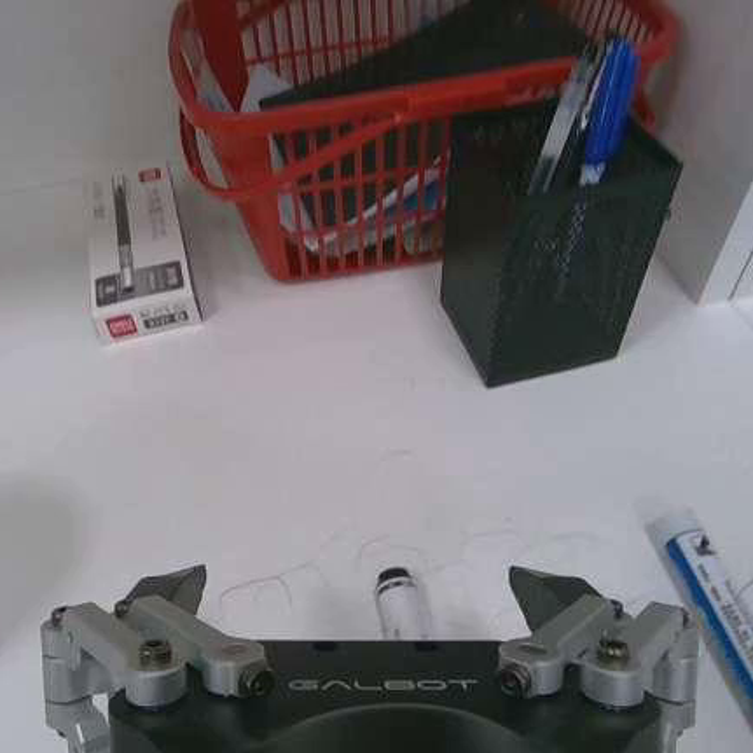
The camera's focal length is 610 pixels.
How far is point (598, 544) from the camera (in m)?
0.253
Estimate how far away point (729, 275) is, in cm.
31.3
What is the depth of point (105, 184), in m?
0.391
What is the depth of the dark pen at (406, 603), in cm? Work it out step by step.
True size ≈ 2.0 cm
Opposite edges: (378, 610), (426, 599)
Size in pixels = √((426 - 378)² + (610 - 599)²) = 49 px
Distance from the camera = focal length × true size / size in pixels = 610 × 2.0 / 49 = 24.9 cm
